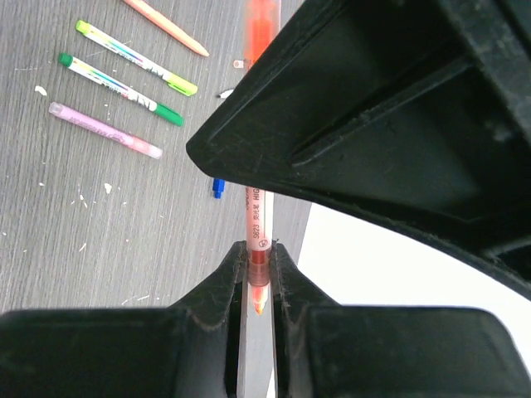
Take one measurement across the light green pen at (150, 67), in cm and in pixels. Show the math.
True span ≈ 13.9 cm
Endpoints: (76, 24), (195, 93)
Span in the image = √((195 − 76)² + (93 − 24)²) = 138 px
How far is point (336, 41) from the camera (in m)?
0.07
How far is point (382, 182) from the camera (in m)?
0.08
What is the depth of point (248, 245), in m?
0.13
